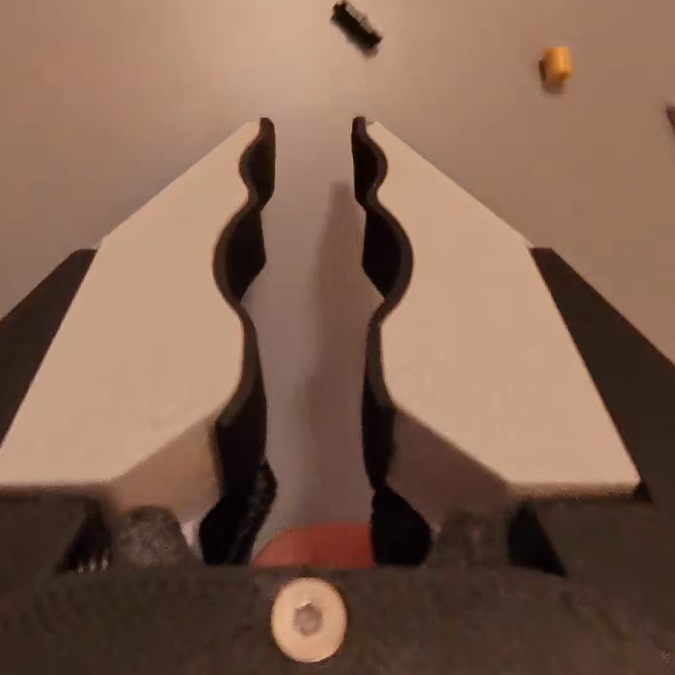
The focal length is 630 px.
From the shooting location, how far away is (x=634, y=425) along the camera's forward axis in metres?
0.075

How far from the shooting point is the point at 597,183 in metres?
0.174

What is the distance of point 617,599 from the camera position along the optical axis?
62 millimetres

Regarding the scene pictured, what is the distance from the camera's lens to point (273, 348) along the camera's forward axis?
157 mm

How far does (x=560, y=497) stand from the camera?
0.228 feet

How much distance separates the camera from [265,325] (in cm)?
15.6

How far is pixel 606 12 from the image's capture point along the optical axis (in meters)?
0.177

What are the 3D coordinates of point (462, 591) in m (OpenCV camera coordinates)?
(0.010, 0.019, 0.058)

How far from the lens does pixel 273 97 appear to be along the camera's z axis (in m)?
0.158

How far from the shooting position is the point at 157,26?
6.00 inches

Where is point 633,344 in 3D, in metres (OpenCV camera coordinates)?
(0.037, -0.001, 0.083)
